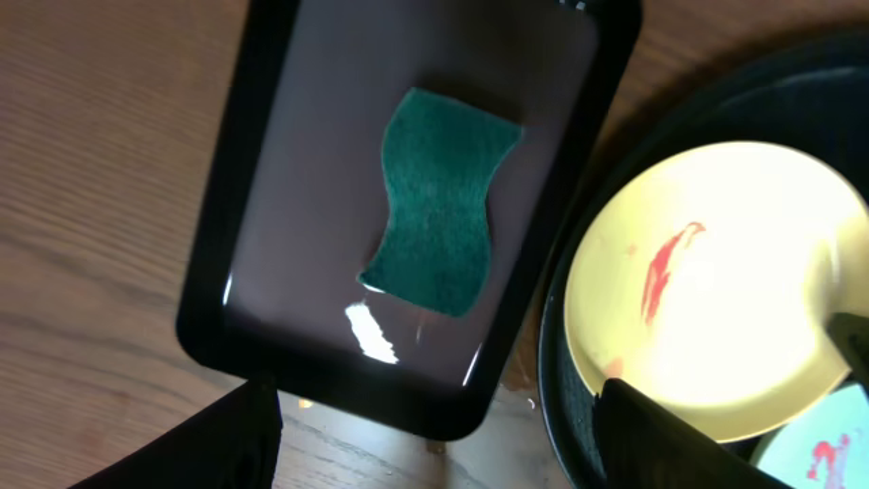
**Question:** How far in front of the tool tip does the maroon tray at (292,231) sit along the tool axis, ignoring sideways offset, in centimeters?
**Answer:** I'd say 18.2 cm.

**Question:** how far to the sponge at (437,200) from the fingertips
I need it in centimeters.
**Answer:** The fingertips are 16.1 cm from the sponge at (437,200).

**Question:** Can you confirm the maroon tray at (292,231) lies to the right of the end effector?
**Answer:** no

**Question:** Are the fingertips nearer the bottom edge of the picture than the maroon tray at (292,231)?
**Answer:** Yes.

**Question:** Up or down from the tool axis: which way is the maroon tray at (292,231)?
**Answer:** In the gripper's own frame, the vertical direction toward the maroon tray at (292,231) is down.

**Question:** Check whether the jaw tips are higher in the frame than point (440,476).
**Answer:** Yes.

